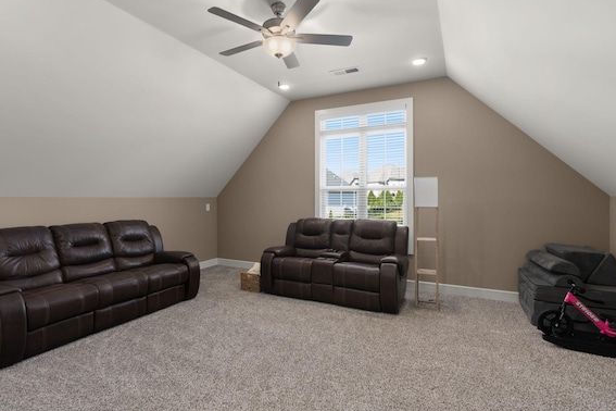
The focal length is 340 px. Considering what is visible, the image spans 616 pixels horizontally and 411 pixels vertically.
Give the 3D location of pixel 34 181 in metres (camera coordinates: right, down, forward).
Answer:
(-3.07, -0.27, 3.65)

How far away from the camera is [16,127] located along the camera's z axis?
10.0 ft

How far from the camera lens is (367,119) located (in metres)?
5.23

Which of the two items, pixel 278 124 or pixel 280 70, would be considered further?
pixel 278 124

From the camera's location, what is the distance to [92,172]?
13.5ft

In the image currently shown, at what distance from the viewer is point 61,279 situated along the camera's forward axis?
3.46 metres

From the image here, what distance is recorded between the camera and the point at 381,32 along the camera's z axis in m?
3.39

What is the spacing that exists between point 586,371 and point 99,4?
15.8 feet

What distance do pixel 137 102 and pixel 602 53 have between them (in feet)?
13.0

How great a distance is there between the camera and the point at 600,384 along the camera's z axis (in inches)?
97.3

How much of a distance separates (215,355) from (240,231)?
3560 mm

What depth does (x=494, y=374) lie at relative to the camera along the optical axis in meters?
2.58

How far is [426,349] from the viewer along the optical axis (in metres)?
3.00

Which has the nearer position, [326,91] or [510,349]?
[510,349]

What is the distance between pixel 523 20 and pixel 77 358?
161 inches

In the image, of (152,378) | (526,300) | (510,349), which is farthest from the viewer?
(526,300)

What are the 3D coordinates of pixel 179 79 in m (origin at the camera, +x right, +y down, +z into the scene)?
(-1.50, -1.46, 3.85)

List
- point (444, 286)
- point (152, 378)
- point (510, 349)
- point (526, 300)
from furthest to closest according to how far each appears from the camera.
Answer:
point (444, 286) > point (526, 300) > point (510, 349) > point (152, 378)

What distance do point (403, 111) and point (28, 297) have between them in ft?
16.0

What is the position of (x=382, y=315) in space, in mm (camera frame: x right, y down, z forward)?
(839, 1243, 3845)

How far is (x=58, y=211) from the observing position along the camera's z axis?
405cm

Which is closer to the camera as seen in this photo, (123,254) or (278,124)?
(123,254)

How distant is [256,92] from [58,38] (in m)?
2.66
